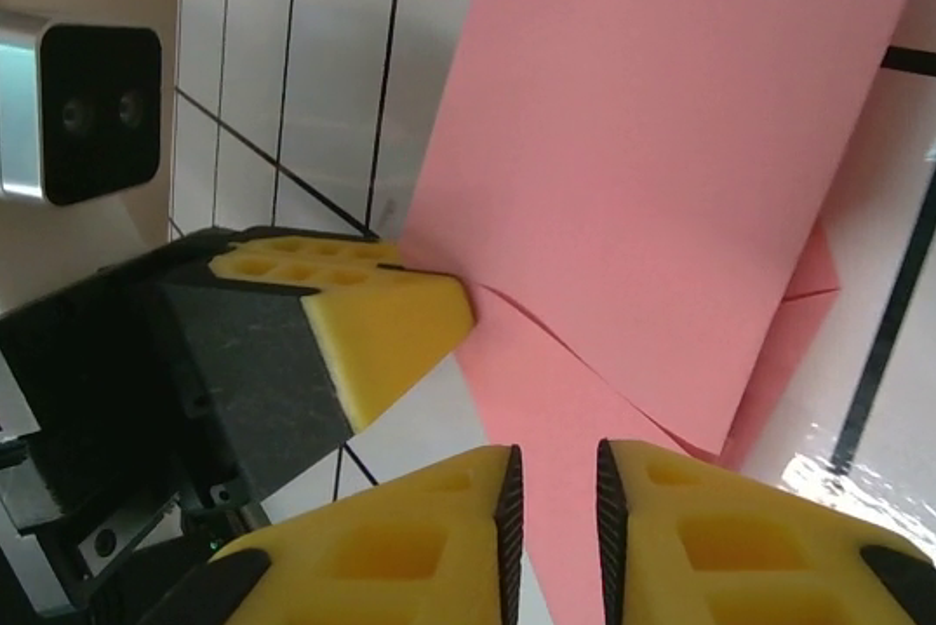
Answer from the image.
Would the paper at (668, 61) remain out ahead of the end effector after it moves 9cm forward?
no

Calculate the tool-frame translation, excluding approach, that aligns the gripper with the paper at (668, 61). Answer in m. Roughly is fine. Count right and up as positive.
(+0.02, +0.04)

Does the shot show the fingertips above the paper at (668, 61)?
no

